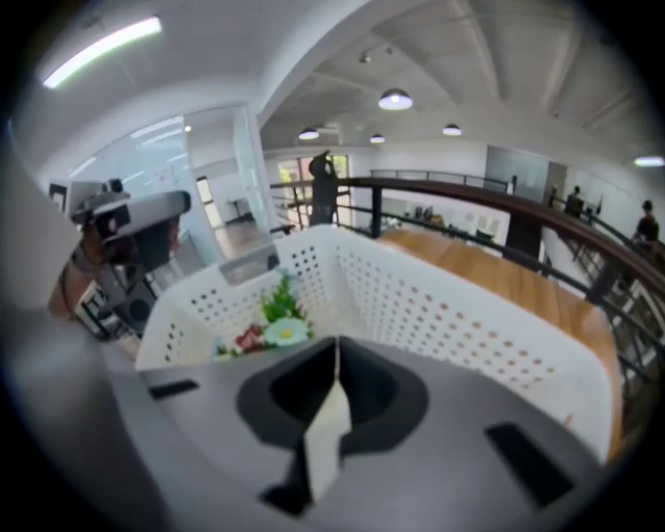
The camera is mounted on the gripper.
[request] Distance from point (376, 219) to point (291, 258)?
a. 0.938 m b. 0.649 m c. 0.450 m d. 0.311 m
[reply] a
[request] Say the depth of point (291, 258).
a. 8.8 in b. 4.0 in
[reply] a
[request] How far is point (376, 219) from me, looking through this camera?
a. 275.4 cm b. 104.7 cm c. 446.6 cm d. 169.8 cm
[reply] b
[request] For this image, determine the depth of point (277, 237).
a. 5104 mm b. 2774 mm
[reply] b
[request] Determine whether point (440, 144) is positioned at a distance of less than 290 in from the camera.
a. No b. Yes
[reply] b
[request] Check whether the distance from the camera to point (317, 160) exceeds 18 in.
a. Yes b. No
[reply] a
